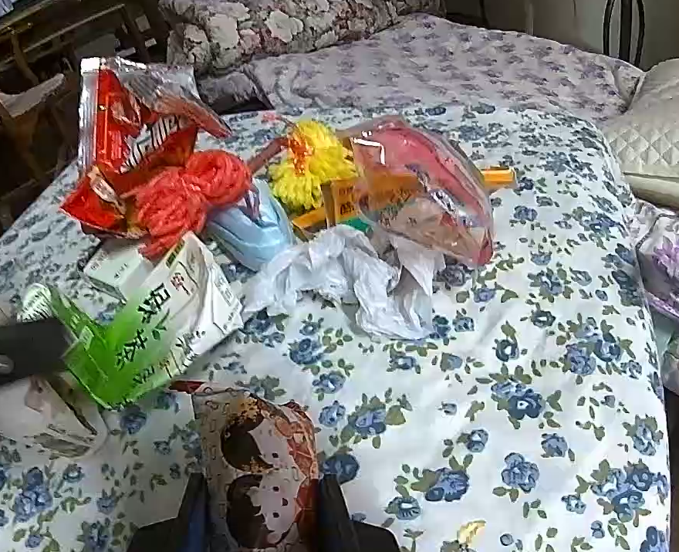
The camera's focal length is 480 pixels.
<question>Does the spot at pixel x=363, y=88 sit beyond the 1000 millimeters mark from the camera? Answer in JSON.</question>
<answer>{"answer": false}</answer>
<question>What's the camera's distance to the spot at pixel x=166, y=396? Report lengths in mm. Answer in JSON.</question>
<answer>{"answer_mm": 200}</answer>
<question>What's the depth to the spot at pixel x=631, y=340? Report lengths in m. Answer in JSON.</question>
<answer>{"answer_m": 0.189}</answer>
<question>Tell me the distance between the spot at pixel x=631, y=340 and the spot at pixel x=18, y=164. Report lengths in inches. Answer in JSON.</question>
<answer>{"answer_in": 71.4}</answer>
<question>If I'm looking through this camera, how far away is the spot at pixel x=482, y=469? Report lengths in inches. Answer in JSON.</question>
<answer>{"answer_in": 6.2}</answer>
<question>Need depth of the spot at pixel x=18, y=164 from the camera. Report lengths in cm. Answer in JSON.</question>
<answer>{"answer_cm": 140.9}</answer>
